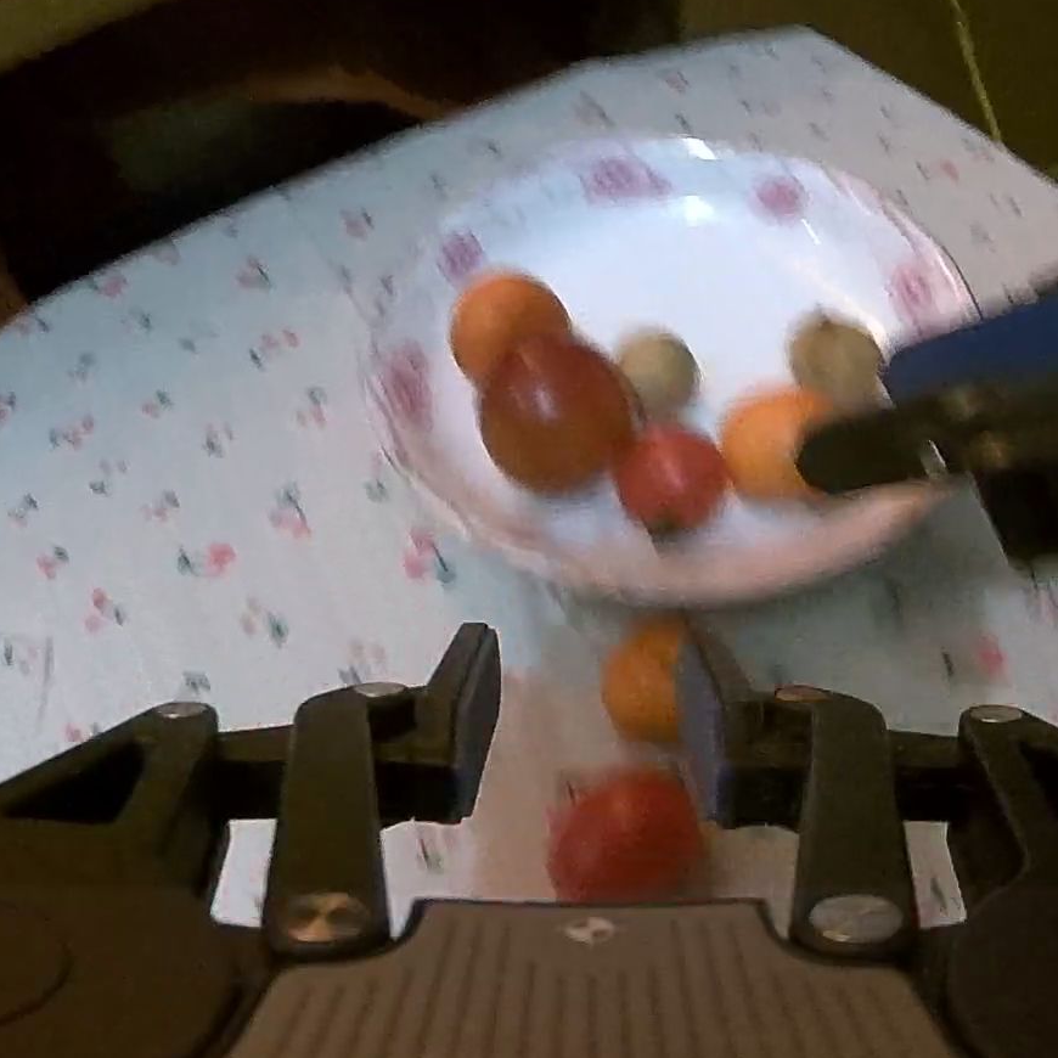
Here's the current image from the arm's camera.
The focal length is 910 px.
Q1. Does the red fruit at pixel (671, 479) exceed the width that fits between gripper fingers opened to 1 cm? Return JSON.
A1. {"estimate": true}

Q2. In screen terms, is the white flowered plate at pixel (725, 249) up or down from the red fruit at pixel (671, 479)? Return JSON.
A2. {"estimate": "up"}

Q3. left or right: which way should the white flowered plate at pixel (725, 249) move to be centred horizontally in the shot? Return JSON.
A3. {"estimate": "left"}

